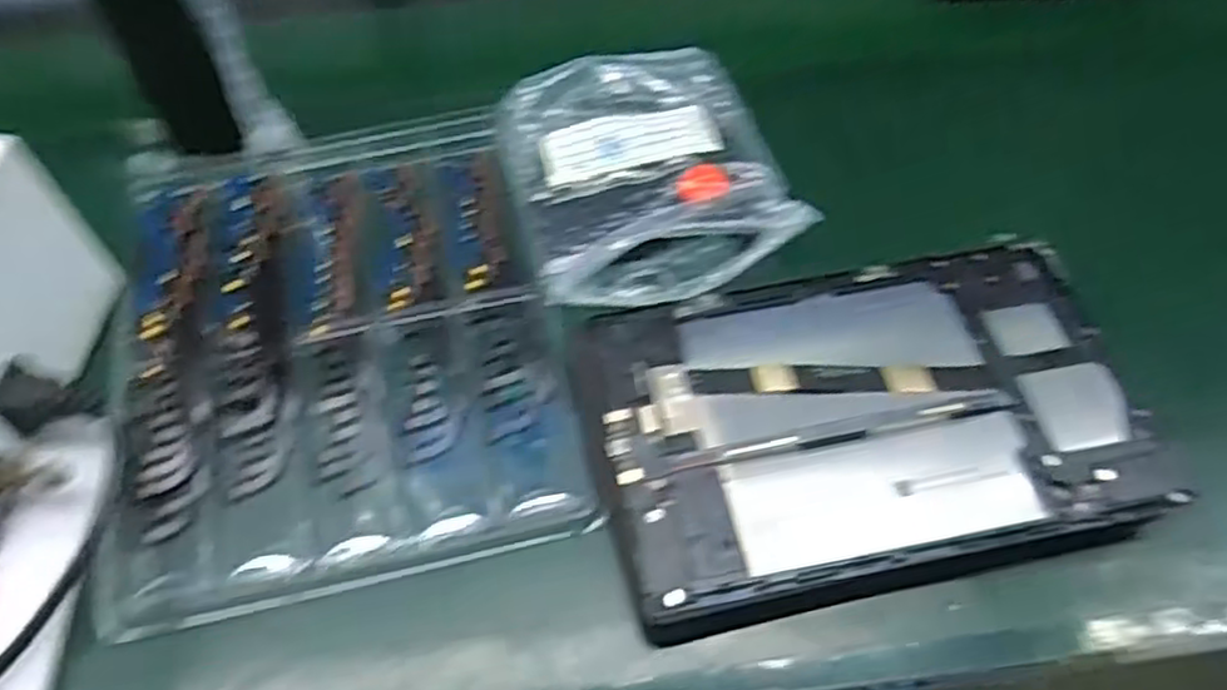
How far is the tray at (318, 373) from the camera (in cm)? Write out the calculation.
Edge pixels: (350, 131), (347, 590)
Physical size ≈ 23.9 cm
Size in pixels = √((350 - 347)² + (590 - 131)²) = 459 px
Focal length ≈ 850 px
Distance from the camera = focal length × physical size / size in pixels = 850 × 23.9 / 459 = 44.3 cm
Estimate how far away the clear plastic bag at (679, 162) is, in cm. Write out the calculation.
Edge pixels: (543, 291), (819, 210)
Physical size ≈ 16.3 cm
Size in pixels = √((819 - 543)² + (291 - 210)²) = 288 px
Distance from the camera = focal length × physical size / size in pixels = 850 × 16.3 / 288 = 48.1 cm
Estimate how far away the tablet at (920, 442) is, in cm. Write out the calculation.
Edge pixels: (598, 494), (1115, 371)
Physical size ≈ 24.2 cm
Size in pixels = √((1115 - 598)² + (494 - 371)²) = 531 px
Distance from the camera = focal length × physical size / size in pixels = 850 × 24.2 / 531 = 38.7 cm
